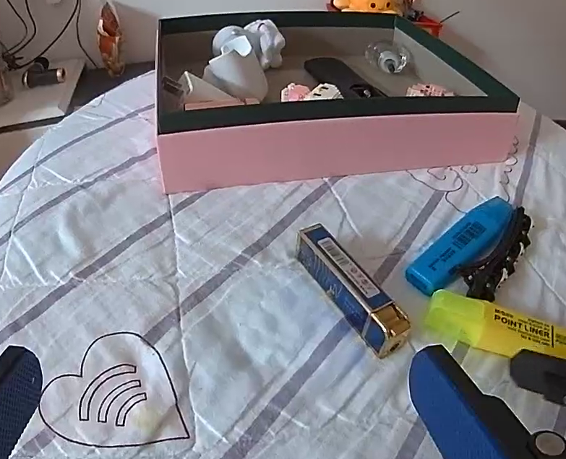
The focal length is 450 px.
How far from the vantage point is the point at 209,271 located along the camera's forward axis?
0.241 m

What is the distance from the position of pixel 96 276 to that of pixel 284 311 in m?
0.105

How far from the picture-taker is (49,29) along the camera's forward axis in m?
1.141

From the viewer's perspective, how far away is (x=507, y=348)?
201mm

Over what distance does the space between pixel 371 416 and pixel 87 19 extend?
1379 mm

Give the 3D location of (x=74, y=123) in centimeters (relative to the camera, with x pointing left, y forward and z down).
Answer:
(18.6, 36.3, -9.7)

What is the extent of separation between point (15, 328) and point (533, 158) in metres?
0.414

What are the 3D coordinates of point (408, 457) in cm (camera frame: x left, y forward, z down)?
(-5.5, 16.5, 9.5)

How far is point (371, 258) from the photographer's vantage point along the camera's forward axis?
0.257 m

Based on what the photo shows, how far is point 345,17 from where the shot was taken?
0.472 metres

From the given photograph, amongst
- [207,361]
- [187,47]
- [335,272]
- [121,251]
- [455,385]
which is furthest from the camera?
[187,47]

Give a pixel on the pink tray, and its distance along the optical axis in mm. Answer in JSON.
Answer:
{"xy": [333, 153], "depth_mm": 305}

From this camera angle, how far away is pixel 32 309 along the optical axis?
0.208 meters

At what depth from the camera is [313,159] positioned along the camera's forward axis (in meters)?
0.304

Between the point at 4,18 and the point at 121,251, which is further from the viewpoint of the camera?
the point at 4,18

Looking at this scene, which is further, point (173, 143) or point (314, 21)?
point (314, 21)

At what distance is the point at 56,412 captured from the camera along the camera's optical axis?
168mm

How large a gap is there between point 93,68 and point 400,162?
125.2 cm
